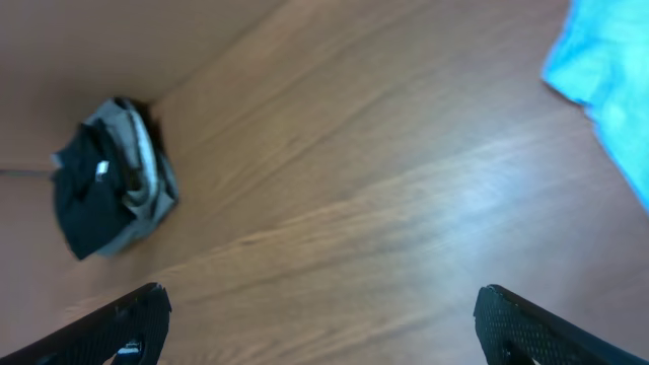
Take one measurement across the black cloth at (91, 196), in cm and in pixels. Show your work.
Real span ~ 23.5 cm
Edges: (77, 131), (102, 247)
Span in the image = sqrt((102 - 77)**2 + (247 - 131)**2) = 119 px
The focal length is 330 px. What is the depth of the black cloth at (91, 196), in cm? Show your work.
Depth = focal length * real span / span in the image = 330 * 23.5 / 119 = 65.2 cm
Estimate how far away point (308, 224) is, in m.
0.48
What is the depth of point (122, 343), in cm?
7.4
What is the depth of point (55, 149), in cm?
80.3
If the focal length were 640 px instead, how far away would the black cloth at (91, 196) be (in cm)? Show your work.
Depth = focal length * real span / span in the image = 640 * 23.5 / 119 = 126.4 cm
